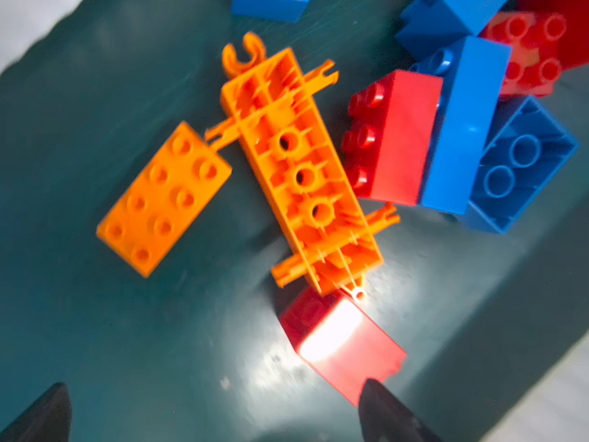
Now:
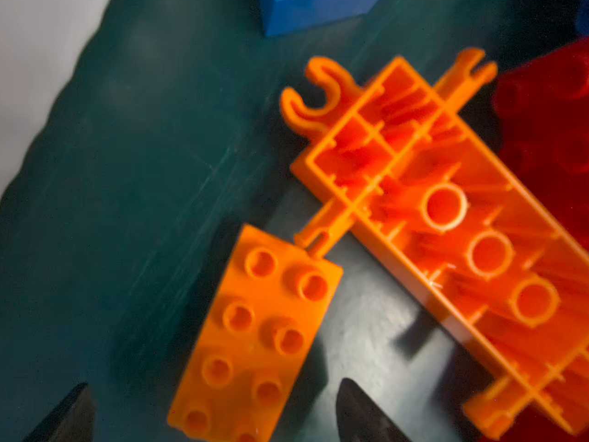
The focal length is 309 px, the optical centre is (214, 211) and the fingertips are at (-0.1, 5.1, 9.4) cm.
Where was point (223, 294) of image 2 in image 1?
[155, 160]
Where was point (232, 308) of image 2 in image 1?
[157, 169]
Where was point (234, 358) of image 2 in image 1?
[150, 200]
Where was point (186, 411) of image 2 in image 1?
[110, 225]
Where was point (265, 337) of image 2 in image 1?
[173, 195]
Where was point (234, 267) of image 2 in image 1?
[166, 146]
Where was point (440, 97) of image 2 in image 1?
[304, 80]
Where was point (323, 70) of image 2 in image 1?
[251, 42]
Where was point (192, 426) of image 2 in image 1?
[111, 235]
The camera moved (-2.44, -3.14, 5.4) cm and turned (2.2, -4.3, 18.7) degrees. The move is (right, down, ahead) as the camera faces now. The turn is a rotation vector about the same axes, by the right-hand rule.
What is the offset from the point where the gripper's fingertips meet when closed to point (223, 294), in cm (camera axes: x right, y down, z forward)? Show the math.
Same point in image 1: (155, 160)
Lens distortion: small, but non-square pixels can throw off triangulation
Depth ≈ 8.9 cm
Right of the camera ≈ 0.3 cm
Down from the camera ≈ 2.2 cm
From the fingertips = (right, down, depth) − fingertips = (0.3, 2.2, 8.9) − (-0.1, 5.1, 9.4) = (0.4, -2.9, -0.5) cm
Between the fingers? no
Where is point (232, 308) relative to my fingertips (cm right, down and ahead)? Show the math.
Same point in image 1: (157, 169)
Lens distortion: small, but non-square pixels can throw off triangulation
Depth ≈ 8.7 cm
Right of the camera ≈ 0.5 cm
Down from the camera ≈ 2.5 cm
From the fingertips = (right, down, depth) − fingertips = (0.5, 2.5, 8.7) − (-0.1, 5.1, 9.4) = (0.6, -2.6, -0.7) cm
Between the fingers? no
